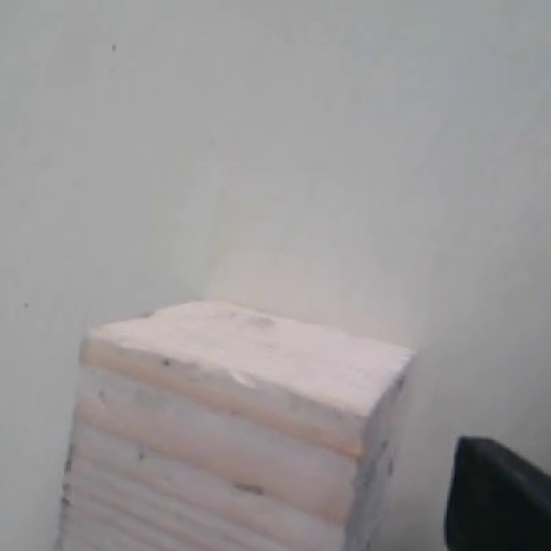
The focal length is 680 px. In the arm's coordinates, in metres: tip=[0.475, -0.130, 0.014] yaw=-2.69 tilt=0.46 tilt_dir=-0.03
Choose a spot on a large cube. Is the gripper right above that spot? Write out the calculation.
Large cube: at (232, 464)
Spot straight below the gripper: (224, 483)
Offset right in the image: about 0.006 m
Offset up in the image: about 0.009 m
Image right, in the arm's axes = (cos(yaw), sin(yaw)) = (cos(-2.69), sin(-2.69)) = (-0.900, -0.436)
Image up, in the arm's axes = (-sin(yaw), cos(yaw)) = (0.436, -0.900)
Move = offset right * image right + offset up * image up = 0.006 * (-0.900, -0.436) + 0.009 * (0.436, -0.900) = (-0.001, -0.011) m
New position = tip + move = (0.475, -0.130) + (-0.001, -0.011) = (0.474, -0.141) m
Distance to move = sqrt((-0.001)^2 + (-0.011)^2) = 0.011 m
Lined up (within 0.02 m)? 0.011 < 0.02, so yes
